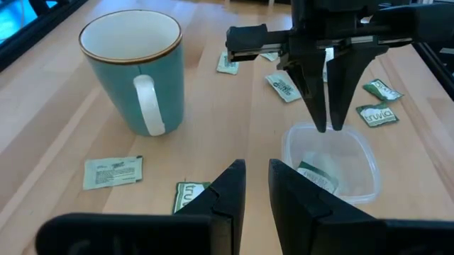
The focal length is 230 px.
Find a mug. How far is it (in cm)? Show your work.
Location: (130, 41)
Opposite edges: (96, 75), (183, 70)
Span in pixels = √((183 - 96)² + (75 - 70)²) = 87 px
True span ≈ 8.1 cm
Depth = focal length · true span / span in pixels = 230 · 8.1 / 87 = 21.4 cm
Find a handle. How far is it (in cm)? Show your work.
Location: (144, 83)
Opposite edges: (141, 74), (158, 134)
Span in pixels = √((158 - 141)² + (134 - 74)²) = 62 px
True span ≈ 5.8 cm
Depth = focal length · true span / span in pixels = 230 · 5.8 / 62 = 21.5 cm
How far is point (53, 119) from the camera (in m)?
0.29
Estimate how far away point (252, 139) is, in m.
0.29
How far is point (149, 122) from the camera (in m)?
0.21
